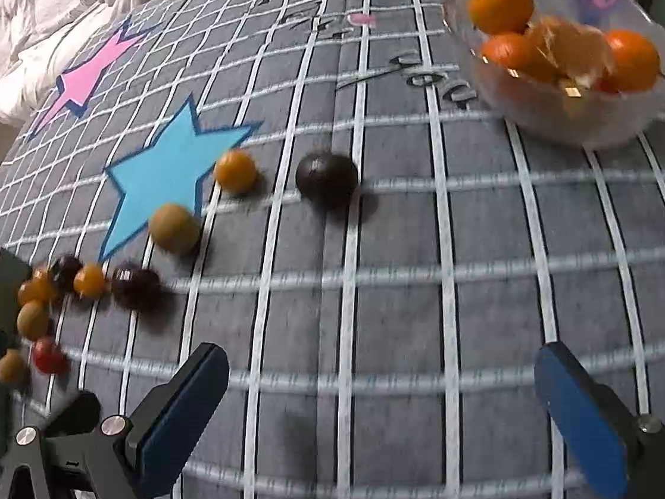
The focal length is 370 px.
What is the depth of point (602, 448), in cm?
6.2
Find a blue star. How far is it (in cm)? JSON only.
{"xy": [166, 172], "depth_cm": 19.8}
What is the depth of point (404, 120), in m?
0.183
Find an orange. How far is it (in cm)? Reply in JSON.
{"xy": [500, 3], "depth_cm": 15.2}
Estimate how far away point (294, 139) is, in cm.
18.9
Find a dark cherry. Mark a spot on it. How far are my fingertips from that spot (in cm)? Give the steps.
Where the fingertips would meet: pixel (383, 344), depth ≈ 12.9 cm
Dark cherry: pixel (328, 178), depth ≈ 15.1 cm
Ahead = object depth - fingertip depth = 15.1 - 12.9 = 2.2 cm
Right of the fingertips ≈ -2.3 cm
Down from the fingertips ≈ -6.4 cm
Straight-line distance = √(ahead² + right² + down²) = √(2.2² + (-2.3)² + (-6.4)²) = 7.1 cm
